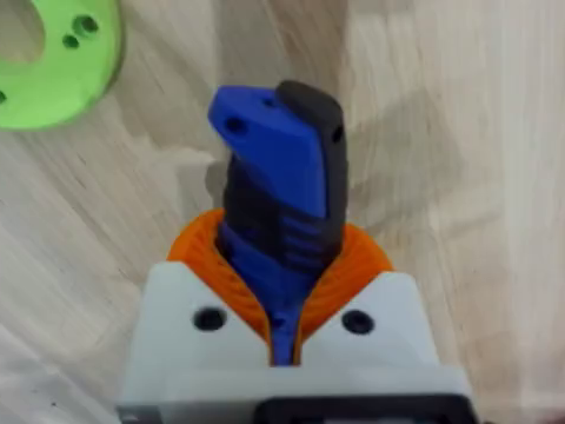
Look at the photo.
### The point @ (283, 177) vs the spot at (559, 372), which is nearer the lens?
the point @ (283, 177)

### The spot at (173, 196) to the point @ (283, 177), how far? Roughly is fine.
around 10 cm

### What's the distance from my viewpoint to the spot at (265, 134)? Roughly is fine.
around 15 cm

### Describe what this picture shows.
A gripper with white and orange fingers holds a blue and black handheld tool above a light wooden surface, with part of a bright green ring-shaped piece nearby.

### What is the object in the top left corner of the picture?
A bright green ring-shaped piece with holes

### How distant is the spot at (559, 372) from the spot at (467, 173)? Roughly is fine.
around 26 cm

